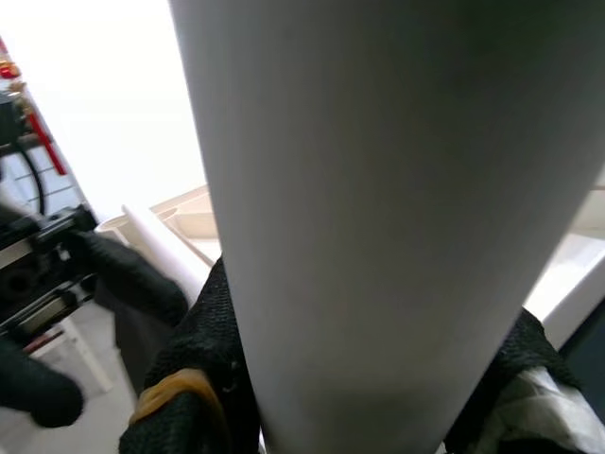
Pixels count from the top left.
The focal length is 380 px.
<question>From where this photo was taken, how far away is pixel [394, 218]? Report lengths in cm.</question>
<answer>4.5 centimetres</answer>
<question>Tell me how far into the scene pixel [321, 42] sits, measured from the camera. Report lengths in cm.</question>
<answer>3.6 centimetres</answer>
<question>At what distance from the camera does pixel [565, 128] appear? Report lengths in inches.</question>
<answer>1.6 inches</answer>
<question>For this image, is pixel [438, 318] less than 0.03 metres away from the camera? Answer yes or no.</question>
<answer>No</answer>
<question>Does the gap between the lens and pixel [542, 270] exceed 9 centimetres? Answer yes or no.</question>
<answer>No</answer>
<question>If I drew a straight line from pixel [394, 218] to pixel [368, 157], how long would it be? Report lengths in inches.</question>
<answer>0.3 inches</answer>
